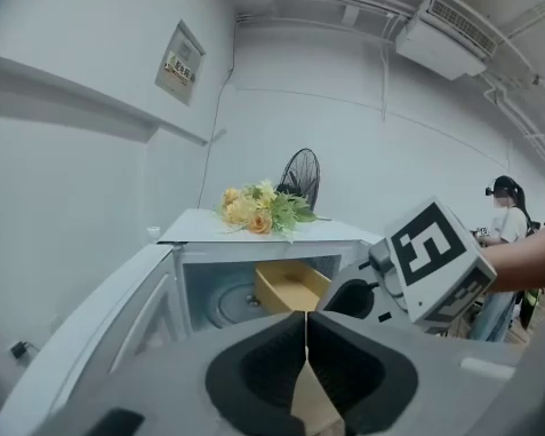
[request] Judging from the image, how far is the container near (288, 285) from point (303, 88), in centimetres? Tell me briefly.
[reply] The segment joining the container near (288, 285) and point (303, 88) has a length of 200.8 centimetres.
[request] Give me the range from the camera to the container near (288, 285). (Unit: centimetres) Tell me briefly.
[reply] In camera coordinates, the container near (288, 285) has a depth of 34.2 centimetres.
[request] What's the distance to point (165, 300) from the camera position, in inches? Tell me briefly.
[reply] Point (165, 300) lies at roughly 6.9 inches from the camera.
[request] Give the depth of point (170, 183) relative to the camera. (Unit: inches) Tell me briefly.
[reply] In this image, the depth of point (170, 183) is roughly 53.5 inches.
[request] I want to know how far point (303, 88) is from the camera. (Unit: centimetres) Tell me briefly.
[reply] The depth of point (303, 88) is 160.9 centimetres.
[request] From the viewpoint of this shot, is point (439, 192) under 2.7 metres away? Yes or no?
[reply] Yes
